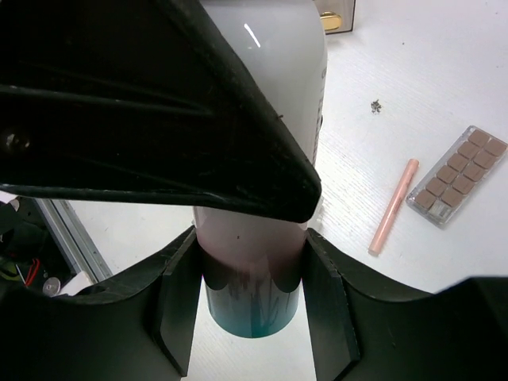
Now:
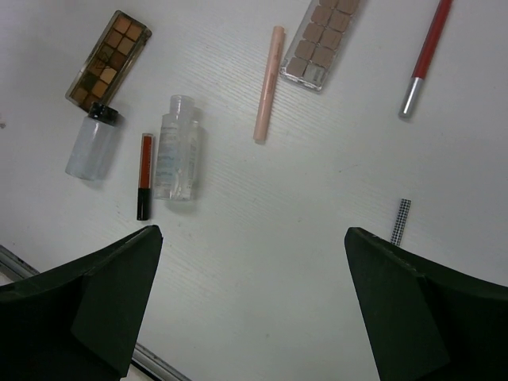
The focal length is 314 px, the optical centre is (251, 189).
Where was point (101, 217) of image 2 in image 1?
hidden
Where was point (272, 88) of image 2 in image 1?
[397, 210]
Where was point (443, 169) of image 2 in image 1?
out of view
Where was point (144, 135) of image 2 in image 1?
hidden
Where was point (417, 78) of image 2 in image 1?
out of view
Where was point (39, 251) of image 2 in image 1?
hidden
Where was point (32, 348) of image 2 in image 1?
on the gripper
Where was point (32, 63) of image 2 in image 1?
hidden
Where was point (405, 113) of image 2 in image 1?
out of view
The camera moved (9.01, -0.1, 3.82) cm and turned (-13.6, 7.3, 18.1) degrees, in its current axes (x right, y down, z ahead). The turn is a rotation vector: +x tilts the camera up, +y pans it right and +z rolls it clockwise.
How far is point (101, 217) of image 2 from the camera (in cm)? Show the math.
Match in image 1: hidden, so can't triangulate
Depth ≈ 38.3 cm
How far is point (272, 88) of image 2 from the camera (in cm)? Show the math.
Match in image 1: (397, 210)
Lens distortion: small
With the camera's turn undone = (397, 210) rotated by (13.6, -7.3, -18.1) degrees = (342, 97)
Disparity in x = 342 − 272 = 70 px
Pixels from centre = 342 − 251 = 91 px
Depth = (focal length × move right − pixels from centre × move ahead) ÷ disparity = (314 × 9.01 − 91 × 3.82) ÷ 70 = (2829.14 − 347.62) ÷ 70 = 2481.52 ÷ 70 = 35.5 cm
